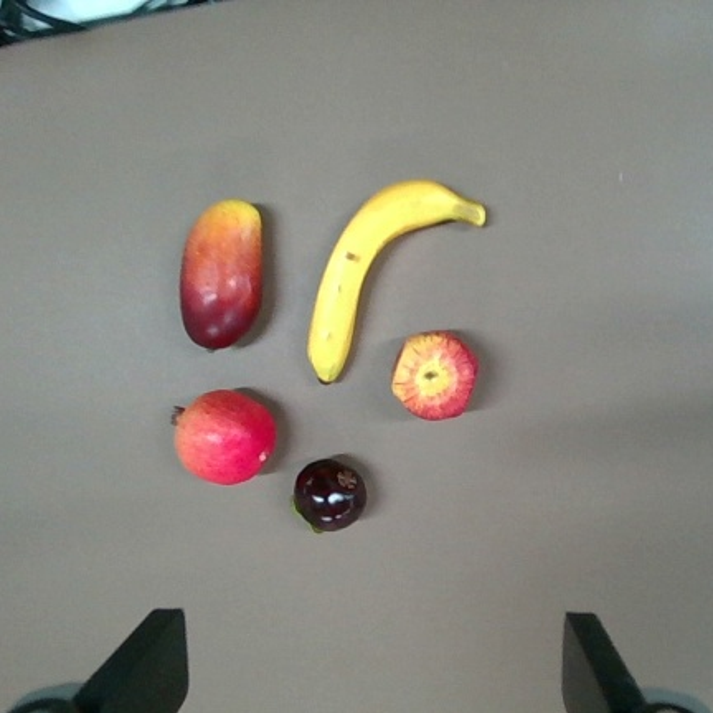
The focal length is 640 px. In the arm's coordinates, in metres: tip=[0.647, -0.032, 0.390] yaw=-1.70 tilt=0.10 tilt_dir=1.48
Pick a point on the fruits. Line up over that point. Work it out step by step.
Fruits: at (330, 494)
Spot straight below the gripper: (448, 433)
Error right in the picture ~ -0.093 m
Error up in the picture ~ -0.043 m
Picture right, in the arm's axes = (cos(yaw), sin(yaw)) = (cos(-1.70), sin(-1.70)) = (-0.129, -0.992)
Picture up, in the arm's axes = (-sin(yaw), cos(yaw)) = (0.992, -0.129)
Move = error right * picture right + error up * picture up = -0.093 * (-0.129, -0.992) + (-0.043) * (0.992, -0.129) = (-0.031, 0.098) m
Goal = tip + move = (0.647, -0.032) + (-0.031, 0.098) = (0.616, 0.066) m
Distance to move = sqrt((-0.031)**2 + 0.098**2) = 0.103 m
Lined up already (within 0.02 m)? 0.103 >= 0.02, so no
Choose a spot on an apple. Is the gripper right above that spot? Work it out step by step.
Apple: at (433, 375)
Spot straight below the gripper: (448, 433)
Error right in the picture ~ -0.008 m
Error up in the picture ~ 0.053 m
Picture right, in the arm's axes = (cos(yaw), sin(yaw)) = (cos(-1.70), sin(-1.70)) = (-0.129, -0.992)
Picture up, in the arm's axes = (-sin(yaw), cos(yaw)) = (0.992, -0.129)
Move = error right * picture right + error up * picture up = -0.008 * (-0.129, -0.992) + 0.053 * (0.992, -0.129) = (0.054, 0.001) m
Goal = tip + move = (0.647, -0.032) + (0.054, 0.001) = (0.701, -0.031) m
Distance to move = sqrt(0.054**2 + 0.001**2) = 0.054 m
Lined up (within 0.02 m)? 0.054 >= 0.02, so no
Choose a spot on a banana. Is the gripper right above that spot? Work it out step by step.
Banana: at (362, 264)
Spot straight below the gripper: (448, 433)
Error right in the picture ~ -0.065 m
Error up in the picture ~ 0.140 m
Picture right, in the arm's axes = (cos(yaw), sin(yaw)) = (cos(-1.70), sin(-1.70)) = (-0.129, -0.992)
Picture up, in the arm's axes = (-sin(yaw), cos(yaw)) = (0.992, -0.129)
Move = error right * picture right + error up * picture up = -0.065 * (-0.129, -0.992) + 0.140 * (0.992, -0.129) = (0.147, 0.046) m
Goal = tip + move = (0.647, -0.032) + (0.147, 0.046) = (0.794, 0.014) m
Distance to move = sqrt(0.147**2 + 0.046**2) = 0.154 m
Lined up (within 0.02 m)? 0.154 >= 0.02, so no
